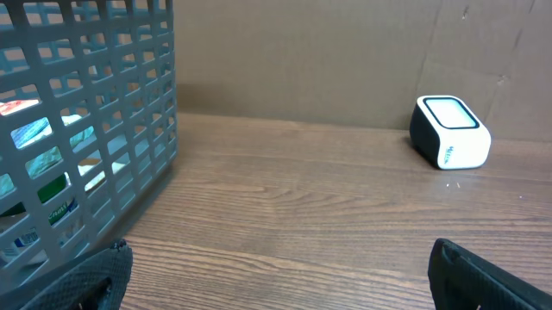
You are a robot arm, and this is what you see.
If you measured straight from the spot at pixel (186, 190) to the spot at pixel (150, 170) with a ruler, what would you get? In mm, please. Around 71 millimeters.
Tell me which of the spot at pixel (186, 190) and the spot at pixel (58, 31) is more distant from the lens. The spot at pixel (186, 190).
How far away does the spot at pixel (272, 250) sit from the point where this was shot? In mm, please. Around 311 millimeters.
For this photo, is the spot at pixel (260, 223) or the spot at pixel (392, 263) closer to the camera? The spot at pixel (392, 263).
